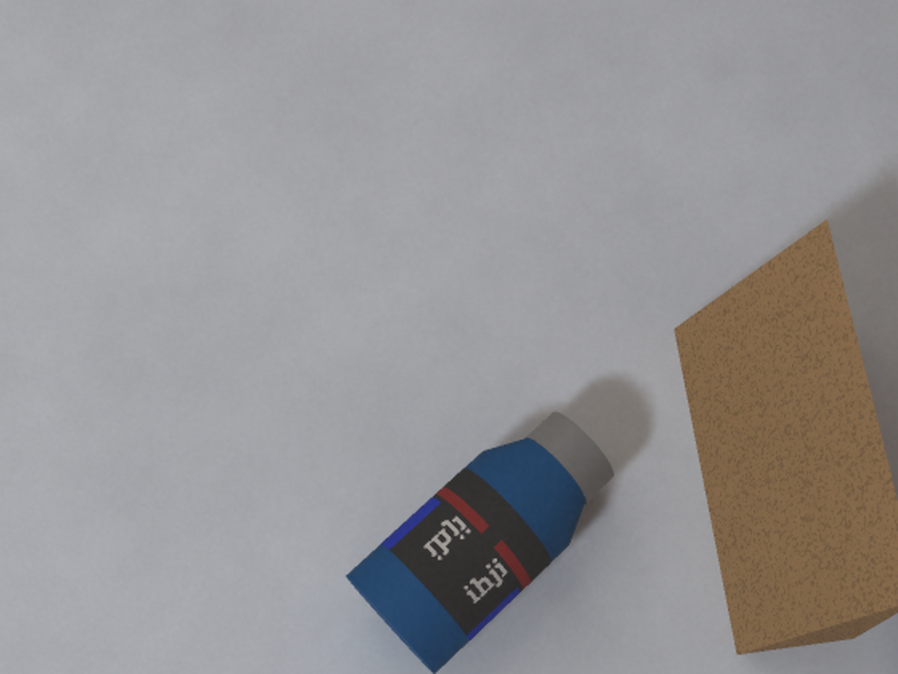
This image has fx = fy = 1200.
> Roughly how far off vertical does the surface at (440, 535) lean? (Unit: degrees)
Around 73°
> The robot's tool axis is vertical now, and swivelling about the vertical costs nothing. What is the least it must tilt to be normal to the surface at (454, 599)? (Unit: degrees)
Around 33°
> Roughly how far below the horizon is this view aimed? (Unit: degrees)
Around 67°
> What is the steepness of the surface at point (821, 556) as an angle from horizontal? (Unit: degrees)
Around 62°
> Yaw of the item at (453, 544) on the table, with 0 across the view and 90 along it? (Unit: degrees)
Around 43°
